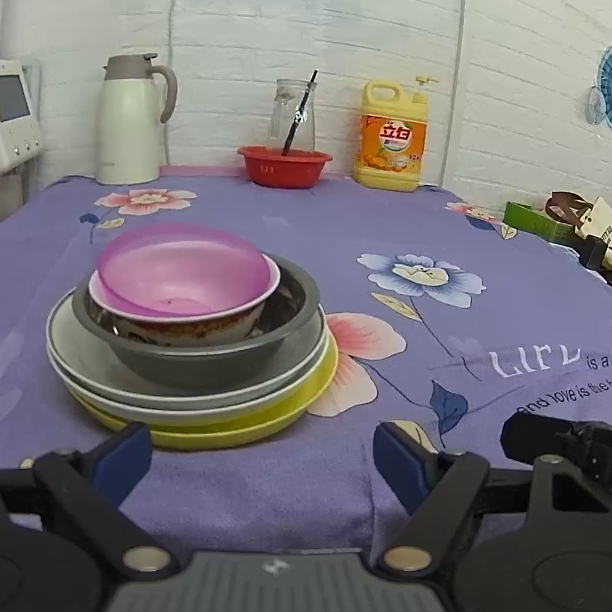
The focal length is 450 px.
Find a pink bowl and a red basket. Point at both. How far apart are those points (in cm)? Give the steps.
Pink bowl: pixel (164, 270), depth ≈ 28.9 cm
Red basket: pixel (297, 171), depth ≈ 79.2 cm
Difference in the image plane ≈ 26.7 cm
Depth difference = 79.2 - 28.9 = 50.3 cm
Distance = √(difference in the image plane² + depth difference²) = √(26.7² + 50.3²) = 56.9 cm
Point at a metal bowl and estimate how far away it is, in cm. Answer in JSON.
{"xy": [214, 365], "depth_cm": 21.1}
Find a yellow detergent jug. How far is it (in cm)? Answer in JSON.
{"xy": [393, 127], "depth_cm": 84.8}
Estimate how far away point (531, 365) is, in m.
0.324
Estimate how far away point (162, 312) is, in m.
0.214
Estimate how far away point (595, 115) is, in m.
0.998
